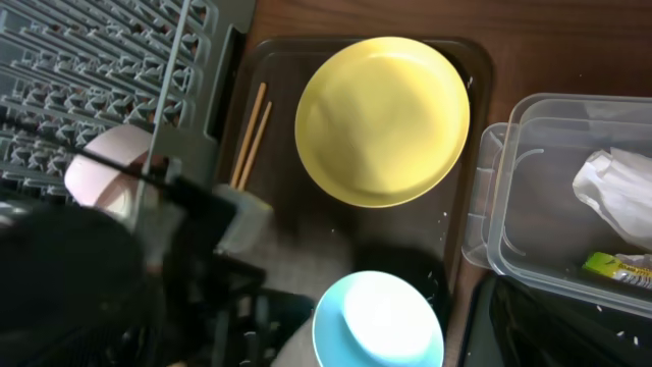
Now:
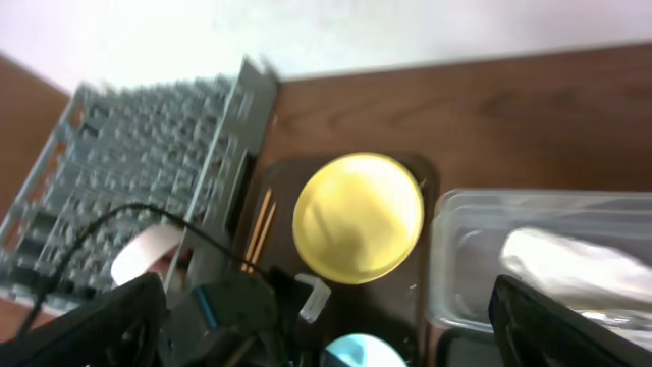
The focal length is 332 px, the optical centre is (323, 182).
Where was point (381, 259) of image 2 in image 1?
[410, 177]
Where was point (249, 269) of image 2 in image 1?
[241, 181]
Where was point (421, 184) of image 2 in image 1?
[467, 83]
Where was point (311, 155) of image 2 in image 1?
[319, 36]
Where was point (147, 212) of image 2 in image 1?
[111, 106]
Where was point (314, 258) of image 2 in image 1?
[321, 172]
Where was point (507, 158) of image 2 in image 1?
[602, 48]
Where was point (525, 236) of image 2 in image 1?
[614, 160]
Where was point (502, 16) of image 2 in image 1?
out of view
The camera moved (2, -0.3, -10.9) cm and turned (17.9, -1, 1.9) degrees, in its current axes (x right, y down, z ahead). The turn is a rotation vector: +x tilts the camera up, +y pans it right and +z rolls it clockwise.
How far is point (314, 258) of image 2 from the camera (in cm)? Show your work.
Match in image 1: (321, 172)
Lens distortion: small
Corrected for the turn = (321, 172) rotated by (-17.9, 1, -1.9) degrees = (328, 278)
Parallax in y = 278 − 258 = 20 px
Pixels from centre = 278 − 182 = 96 px
Depth = (focal length × move down − pixels from centre × move ahead) / parallax = (332 × (-0.3) − 96 × (-10.9)) / 20 = (-99.6 − (-1046.4)) / 20 = 946.8 / 20 = 47.3 cm
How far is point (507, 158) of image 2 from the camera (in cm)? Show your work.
Match in image 1: (602, 48)
Lens distortion: small
Corrected for the turn = (602, 48) rotated by (-17.9, 1, -1.9) degrees = (588, 149)
Parallax in x = 588 − 507 = 81 px
Pixels from centre = 588 − 323 = 265 px
Depth = (focal length × move right − pixels from centre × move ahead) / parallax = (332 × 2 − 265 × (-10.9)) / 81 = (664 − (-2888.5)) / 81 = 3552.5 / 81 = 43.9 cm
